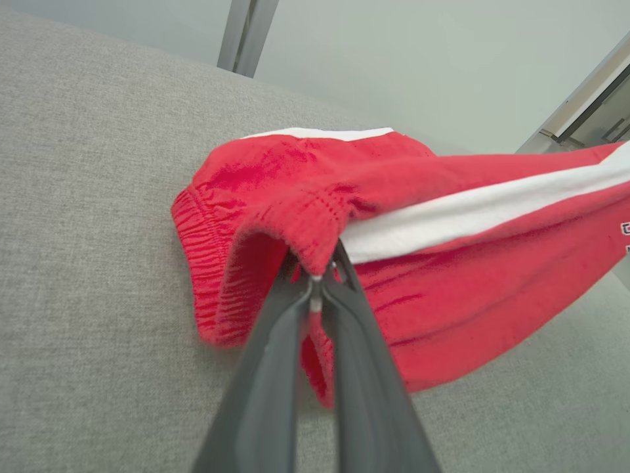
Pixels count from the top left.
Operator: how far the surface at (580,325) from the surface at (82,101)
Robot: 0.484 metres
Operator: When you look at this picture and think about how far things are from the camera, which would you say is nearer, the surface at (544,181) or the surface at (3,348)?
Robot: the surface at (3,348)
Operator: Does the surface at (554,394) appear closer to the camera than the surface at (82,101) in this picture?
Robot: nope
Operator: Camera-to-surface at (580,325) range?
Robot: 0.323 metres
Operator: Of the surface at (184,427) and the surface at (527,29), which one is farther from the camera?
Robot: the surface at (527,29)
